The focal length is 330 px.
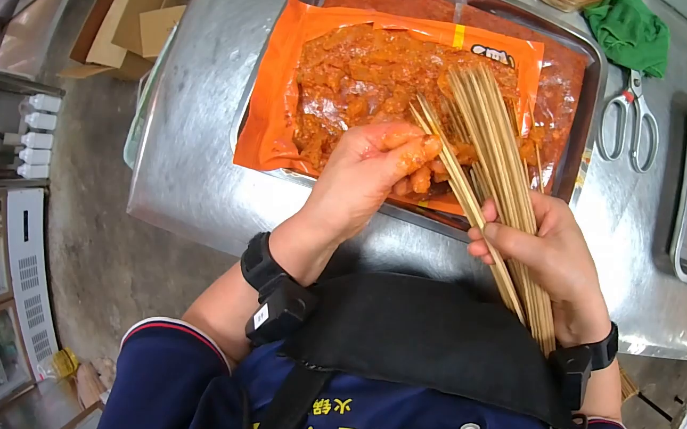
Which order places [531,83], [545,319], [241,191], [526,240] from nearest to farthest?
1. [526,240]
2. [545,319]
3. [531,83]
4. [241,191]

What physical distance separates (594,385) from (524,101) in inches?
11.96

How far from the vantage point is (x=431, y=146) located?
232mm

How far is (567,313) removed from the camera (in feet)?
0.722

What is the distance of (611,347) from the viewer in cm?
20.1

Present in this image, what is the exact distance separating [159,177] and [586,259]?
20.41 inches

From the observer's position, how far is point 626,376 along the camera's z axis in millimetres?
485

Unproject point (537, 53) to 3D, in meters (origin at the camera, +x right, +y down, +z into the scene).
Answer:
(0.205, -0.185, 0.285)

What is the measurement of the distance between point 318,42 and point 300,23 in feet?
0.161

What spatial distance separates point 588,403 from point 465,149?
0.900ft

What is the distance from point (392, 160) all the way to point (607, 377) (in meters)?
0.294

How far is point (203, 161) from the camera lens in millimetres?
409

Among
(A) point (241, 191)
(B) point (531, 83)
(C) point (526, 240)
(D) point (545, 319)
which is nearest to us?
(C) point (526, 240)

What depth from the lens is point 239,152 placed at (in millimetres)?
329

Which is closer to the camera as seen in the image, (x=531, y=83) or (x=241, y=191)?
(x=531, y=83)

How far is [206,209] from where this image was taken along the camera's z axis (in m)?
0.409

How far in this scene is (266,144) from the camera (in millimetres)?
347

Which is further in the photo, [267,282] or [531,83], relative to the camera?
[531,83]

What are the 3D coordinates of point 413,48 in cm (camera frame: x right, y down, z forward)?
(6.8, -17.8, 31.1)

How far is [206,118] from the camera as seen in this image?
407 mm

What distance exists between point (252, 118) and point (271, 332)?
21.7cm

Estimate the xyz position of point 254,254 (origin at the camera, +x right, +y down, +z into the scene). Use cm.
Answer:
(-7.3, 3.2, 26.1)
